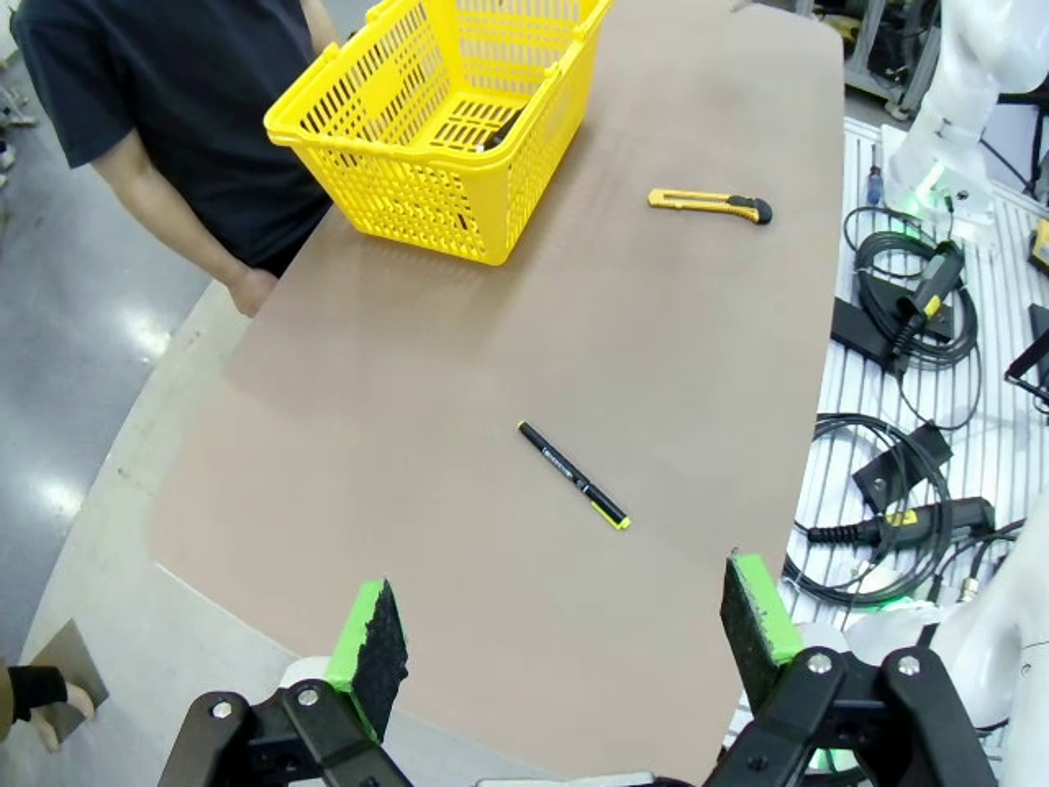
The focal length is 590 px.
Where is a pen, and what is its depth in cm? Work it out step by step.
Pixel: (574, 476)
Endpoints: (521, 422), (627, 528)
Apparent span = sqrt((627 - 521)^2 + (528 - 422)^2) = 150 px
True span: about 13.4 cm
Distance from the camera = focal length * true span / apparent span = 590 * 13.4 / 150 = 52.7 cm
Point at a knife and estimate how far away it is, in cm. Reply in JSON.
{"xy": [708, 204], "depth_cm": 63.1}
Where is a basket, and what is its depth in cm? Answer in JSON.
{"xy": [392, 207], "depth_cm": 56.1}
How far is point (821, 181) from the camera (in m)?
0.653
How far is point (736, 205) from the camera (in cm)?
62.5
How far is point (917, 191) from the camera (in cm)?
78.8
